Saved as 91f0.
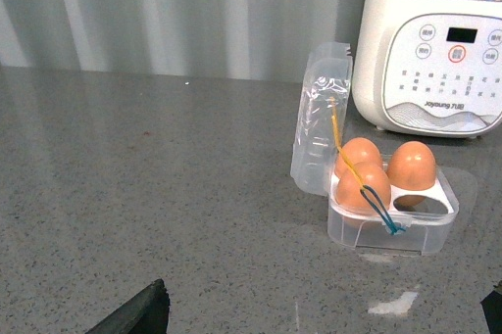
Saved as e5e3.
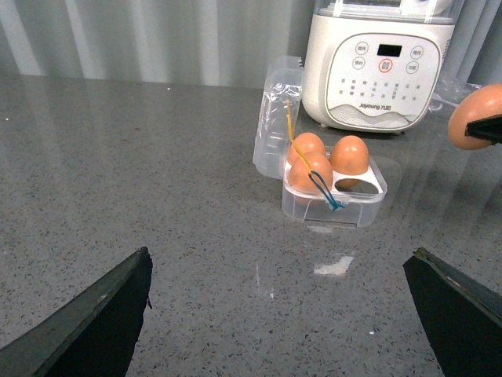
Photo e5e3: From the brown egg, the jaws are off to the left as seen in the photo.
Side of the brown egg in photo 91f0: right.
